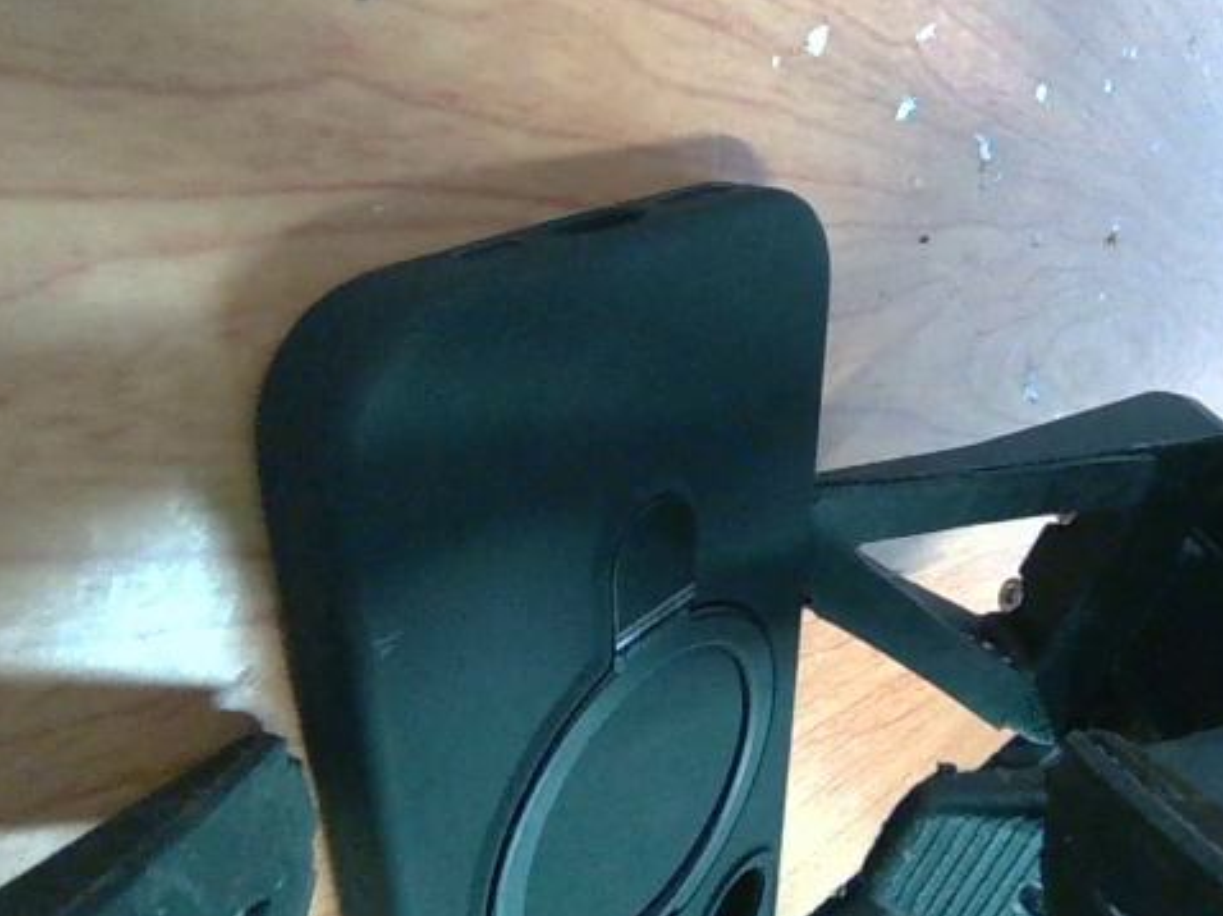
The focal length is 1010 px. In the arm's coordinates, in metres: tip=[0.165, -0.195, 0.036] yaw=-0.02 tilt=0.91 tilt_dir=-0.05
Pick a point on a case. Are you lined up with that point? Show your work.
Case: pixel (543, 579)
Spot straight below the gripper: (535, 711)
Offset right in the image ≈ 0.002 m
Offset up in the image ≈ 0.016 m
Image right, in the arm's axes = (cos(yaw), sin(yaw)) = (cos(-0.02), sin(-0.02)) = (1.000, -0.020)
Image up, in the arm's axes = (-sin(yaw), cos(yaw)) = (0.020, 1.000)
Move = offset right · image right + offset up · image up = 0.002 · (1.000, -0.020) + 0.016 · (0.020, 1.000) = (0.002, 0.016) m
New position = tip + move = (0.165, -0.195) + (0.002, 0.016) = (0.167, -0.179) m
Length of the move = √(0.002² + 0.016²) = 0.016 m
Lined up (within 0.02 m)? 0.016 < 0.02, so yes
